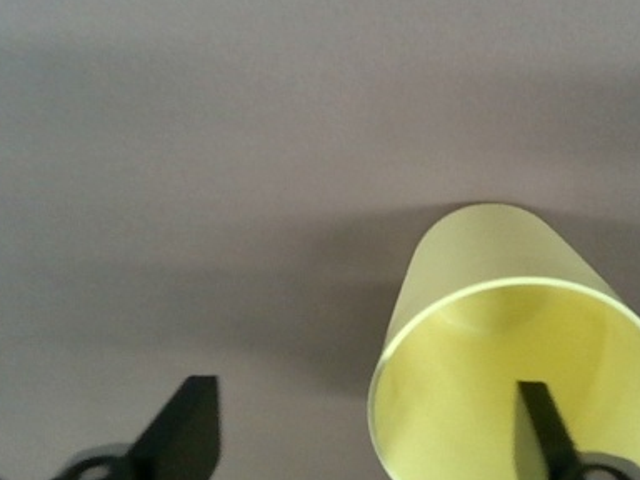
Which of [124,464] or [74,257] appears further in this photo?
[74,257]

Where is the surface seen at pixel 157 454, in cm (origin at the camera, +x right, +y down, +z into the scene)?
(-3.0, 3.9, 12.8)

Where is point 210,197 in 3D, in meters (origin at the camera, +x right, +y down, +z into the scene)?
(-0.038, -0.016, 0.239)

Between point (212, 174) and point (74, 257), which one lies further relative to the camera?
point (74, 257)

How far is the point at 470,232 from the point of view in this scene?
0.19 metres

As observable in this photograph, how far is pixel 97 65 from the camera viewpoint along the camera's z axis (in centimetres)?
22.6

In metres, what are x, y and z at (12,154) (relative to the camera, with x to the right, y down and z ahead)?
(-0.108, -0.031, 0.243)

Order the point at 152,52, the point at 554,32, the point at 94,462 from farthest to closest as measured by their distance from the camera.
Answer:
1. the point at 152,52
2. the point at 554,32
3. the point at 94,462

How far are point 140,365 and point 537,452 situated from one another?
0.18 meters

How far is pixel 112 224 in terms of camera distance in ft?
0.81

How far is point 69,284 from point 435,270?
15.2cm

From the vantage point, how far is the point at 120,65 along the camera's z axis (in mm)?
224

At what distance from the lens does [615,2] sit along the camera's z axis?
0.19 meters

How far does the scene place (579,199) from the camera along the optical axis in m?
0.22

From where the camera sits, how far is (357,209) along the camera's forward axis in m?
0.23

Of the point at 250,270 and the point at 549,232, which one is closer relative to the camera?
the point at 549,232

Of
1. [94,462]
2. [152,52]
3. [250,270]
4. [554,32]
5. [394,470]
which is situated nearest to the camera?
[94,462]

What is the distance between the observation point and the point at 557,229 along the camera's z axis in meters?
0.22

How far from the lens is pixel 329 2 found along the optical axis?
0.674 feet

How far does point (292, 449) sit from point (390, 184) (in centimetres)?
12.3

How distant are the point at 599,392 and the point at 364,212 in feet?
0.32

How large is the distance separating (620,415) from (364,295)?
10.2 cm

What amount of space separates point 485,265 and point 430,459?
0.06 meters
